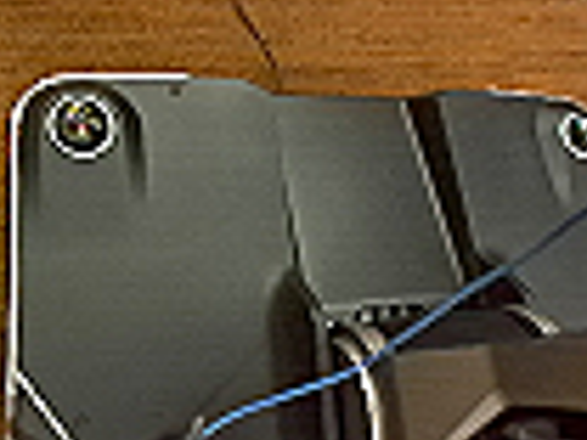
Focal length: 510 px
quick check: the spot at column 403, row 70 or the spot at column 443, row 138 closer to cam?
(A) the spot at column 403, row 70
(B) the spot at column 443, row 138
Answer: B
What's the distance between the spot at column 53, row 346 and the spot at column 403, row 70?
(A) 60 inches
(B) 28 inches
(C) 130 inches
Answer: B
How do the spot at column 488, row 188 and the spot at column 234, row 42 compare, which is closer to the camera?
(A) the spot at column 234, row 42
(B) the spot at column 488, row 188
Answer: B
What's the distance from my viewpoint to the spot at column 47, row 47?
(A) 19 inches
(B) 41 inches
(C) 28 inches
(D) 60 inches
Answer: C
How far into the scene is the spot at column 14, row 228, counting from the camera?
(A) 8 inches
(B) 2 inches
(C) 15 inches
(D) 4 inches
Answer: C
